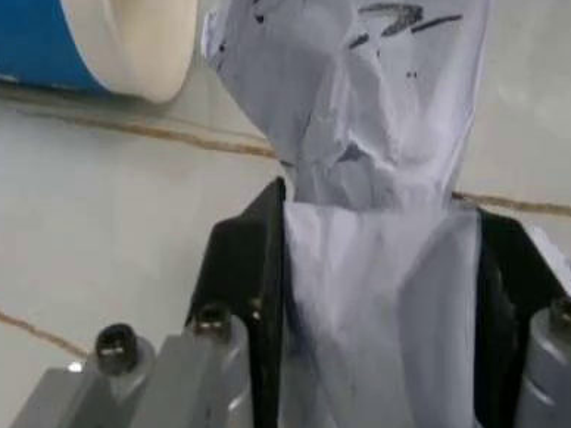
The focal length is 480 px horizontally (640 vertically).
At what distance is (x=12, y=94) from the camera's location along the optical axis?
237 mm

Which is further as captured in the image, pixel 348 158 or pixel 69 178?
pixel 69 178

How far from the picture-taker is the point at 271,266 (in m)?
0.11

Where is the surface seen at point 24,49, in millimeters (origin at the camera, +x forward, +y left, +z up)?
(197, 106, 50)

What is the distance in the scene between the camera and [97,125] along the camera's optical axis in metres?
0.22

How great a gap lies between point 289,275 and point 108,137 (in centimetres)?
13.0

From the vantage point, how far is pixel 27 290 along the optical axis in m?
0.16

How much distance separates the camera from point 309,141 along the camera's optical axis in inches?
4.87

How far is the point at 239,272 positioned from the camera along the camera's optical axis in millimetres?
104

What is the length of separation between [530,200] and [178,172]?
0.458 feet

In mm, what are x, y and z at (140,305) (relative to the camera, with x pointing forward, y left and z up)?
(156, 47, -22)

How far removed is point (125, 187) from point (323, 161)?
10.2 centimetres

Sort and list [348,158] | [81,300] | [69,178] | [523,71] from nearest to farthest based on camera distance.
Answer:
[348,158]
[81,300]
[69,178]
[523,71]

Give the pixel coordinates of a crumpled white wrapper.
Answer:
(384, 77)

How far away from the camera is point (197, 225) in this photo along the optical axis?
7.01 inches

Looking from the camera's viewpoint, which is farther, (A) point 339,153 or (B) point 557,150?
(B) point 557,150

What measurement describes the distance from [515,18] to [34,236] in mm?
265

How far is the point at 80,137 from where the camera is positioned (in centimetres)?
21.4
